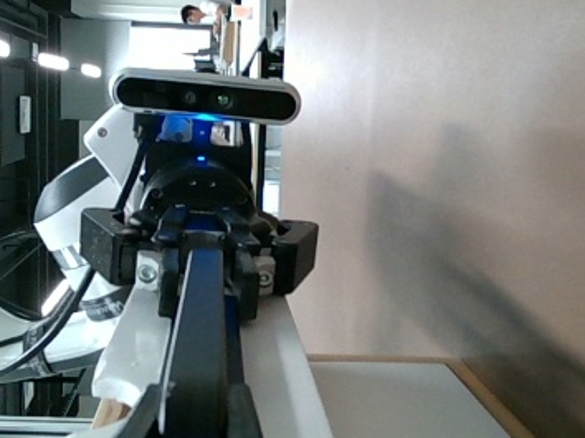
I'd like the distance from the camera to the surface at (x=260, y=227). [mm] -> 331 mm, roughly.
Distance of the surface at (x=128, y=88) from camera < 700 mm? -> Yep
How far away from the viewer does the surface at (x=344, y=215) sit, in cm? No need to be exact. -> Its depth is about 74 cm.
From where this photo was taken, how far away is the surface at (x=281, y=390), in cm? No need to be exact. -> Looks like 23 cm.
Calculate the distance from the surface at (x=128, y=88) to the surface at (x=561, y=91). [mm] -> ~215 mm
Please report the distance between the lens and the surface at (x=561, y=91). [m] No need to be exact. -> The depth is 0.30 m.
